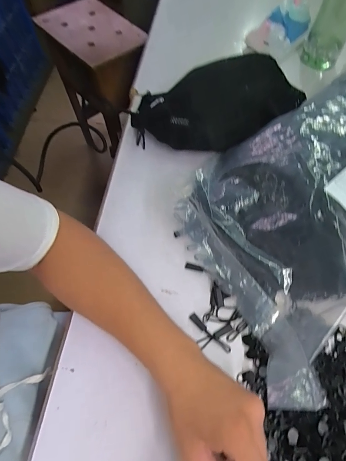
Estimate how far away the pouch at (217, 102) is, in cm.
45.6
